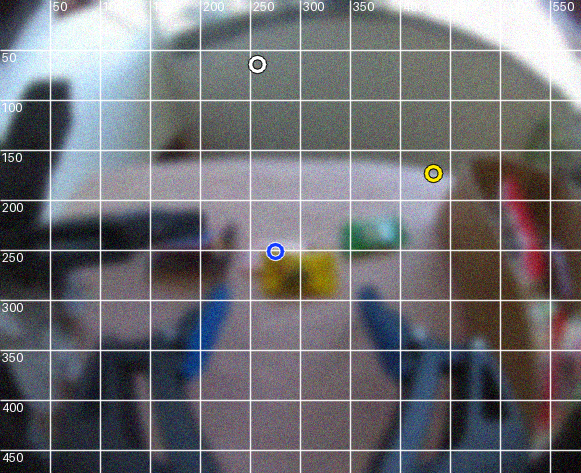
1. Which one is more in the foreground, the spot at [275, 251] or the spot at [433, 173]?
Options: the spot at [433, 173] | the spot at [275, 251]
the spot at [275, 251]
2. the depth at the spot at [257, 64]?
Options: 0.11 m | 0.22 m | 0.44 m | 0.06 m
0.44 m
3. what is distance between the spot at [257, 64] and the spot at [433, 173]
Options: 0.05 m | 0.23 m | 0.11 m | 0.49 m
0.49 m
